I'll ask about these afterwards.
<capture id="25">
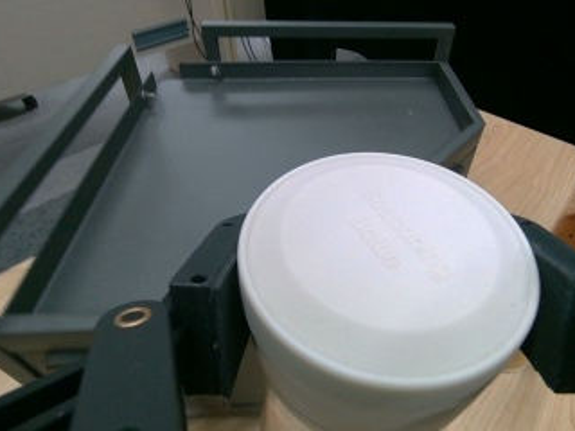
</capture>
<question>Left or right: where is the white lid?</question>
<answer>right</answer>
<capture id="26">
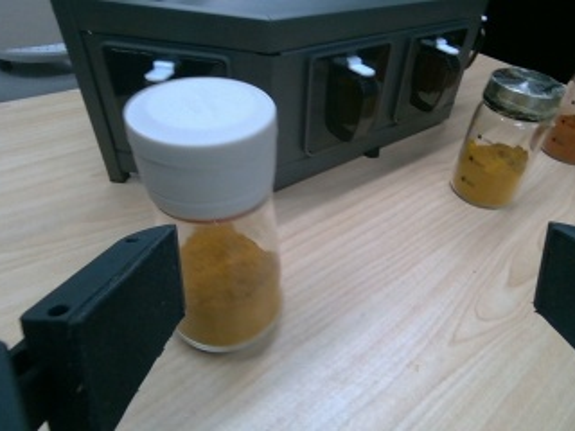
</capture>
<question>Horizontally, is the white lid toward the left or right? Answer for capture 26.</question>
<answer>left</answer>
